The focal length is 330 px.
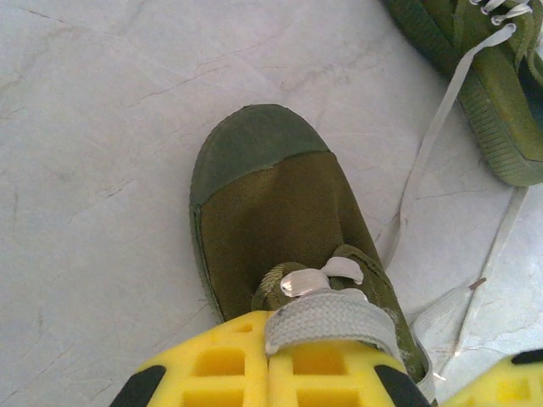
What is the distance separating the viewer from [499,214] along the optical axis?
0.289 m

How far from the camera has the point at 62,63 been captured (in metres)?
0.190

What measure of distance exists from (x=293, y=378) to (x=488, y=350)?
260 mm

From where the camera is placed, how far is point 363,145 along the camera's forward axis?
254 millimetres

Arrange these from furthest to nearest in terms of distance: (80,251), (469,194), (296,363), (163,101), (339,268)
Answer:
(469,194), (163,101), (80,251), (339,268), (296,363)

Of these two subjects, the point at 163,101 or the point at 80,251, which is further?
the point at 163,101

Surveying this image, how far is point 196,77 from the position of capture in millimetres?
218

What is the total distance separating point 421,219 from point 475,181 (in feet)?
0.254

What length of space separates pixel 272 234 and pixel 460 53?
0.745ft

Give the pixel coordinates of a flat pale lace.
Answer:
(331, 318)

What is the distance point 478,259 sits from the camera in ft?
0.876

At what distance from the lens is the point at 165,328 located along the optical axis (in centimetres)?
17.6

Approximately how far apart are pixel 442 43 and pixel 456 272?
0.608 feet

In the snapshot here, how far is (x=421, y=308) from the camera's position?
0.237 m

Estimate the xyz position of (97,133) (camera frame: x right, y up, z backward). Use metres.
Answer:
(-0.096, 0.040, -0.188)

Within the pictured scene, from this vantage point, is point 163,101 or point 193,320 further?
point 163,101

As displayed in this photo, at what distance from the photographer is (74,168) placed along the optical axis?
7.06 inches

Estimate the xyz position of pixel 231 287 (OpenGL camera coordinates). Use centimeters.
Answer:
(-1.7, -3.9, -15.9)
